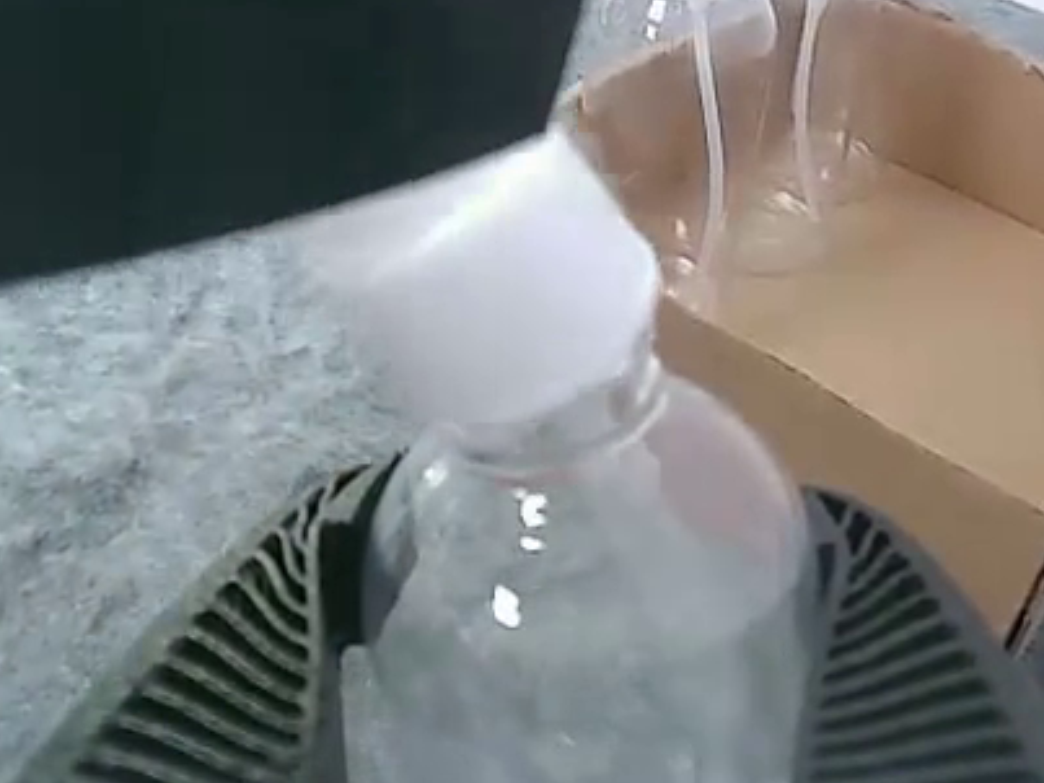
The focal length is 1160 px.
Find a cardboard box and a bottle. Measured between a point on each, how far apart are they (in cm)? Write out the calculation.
Cardboard box: pixel (983, 366), depth ≈ 29.9 cm
Bottle: pixel (591, 582), depth ≈ 10.9 cm
Difference in the image plane ≈ 9.9 cm
Depth difference = 29.9 − 10.9 = 19.0 cm
Straight-line distance = √(difference in the image plane² + depth difference²) = √(9.9² + 19.0²) = 21.4 cm
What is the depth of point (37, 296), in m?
0.29
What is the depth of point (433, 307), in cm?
9.1
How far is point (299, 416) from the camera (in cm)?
27.3
